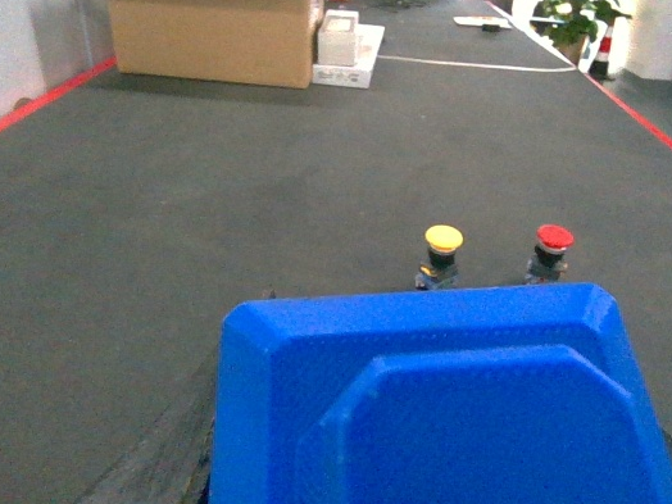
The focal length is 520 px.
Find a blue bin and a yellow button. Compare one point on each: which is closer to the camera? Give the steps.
Blue bin: pixel (490, 394), depth ≈ 6.1 cm
Yellow button: pixel (445, 240), depth ≈ 55.8 cm
Comparison: 6.1 < 55.8
Closer: blue bin
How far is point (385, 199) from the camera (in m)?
0.80
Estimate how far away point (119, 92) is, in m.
1.14
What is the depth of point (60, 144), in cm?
90.1
